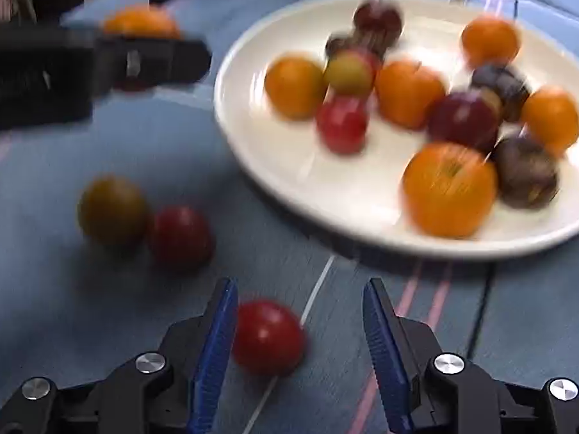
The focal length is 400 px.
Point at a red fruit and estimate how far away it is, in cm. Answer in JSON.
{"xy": [181, 237], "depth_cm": 17.0}
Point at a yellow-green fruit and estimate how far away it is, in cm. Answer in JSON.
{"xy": [112, 210], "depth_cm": 17.5}
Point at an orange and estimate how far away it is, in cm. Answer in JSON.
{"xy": [141, 21], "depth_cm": 12.6}
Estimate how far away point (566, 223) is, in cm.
14.4
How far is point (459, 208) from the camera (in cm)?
15.5
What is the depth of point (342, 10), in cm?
29.9
